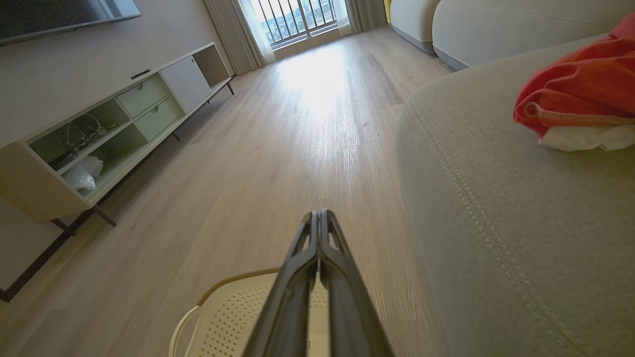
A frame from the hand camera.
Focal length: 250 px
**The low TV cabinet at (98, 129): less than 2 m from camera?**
Yep.

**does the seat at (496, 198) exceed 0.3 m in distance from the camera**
Nope.

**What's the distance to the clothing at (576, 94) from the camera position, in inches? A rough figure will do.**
It's about 7 in away.

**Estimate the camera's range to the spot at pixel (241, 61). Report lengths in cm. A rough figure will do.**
Its depth is about 327 cm.

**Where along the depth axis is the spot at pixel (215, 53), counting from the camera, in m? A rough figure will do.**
Approximately 2.25 m.

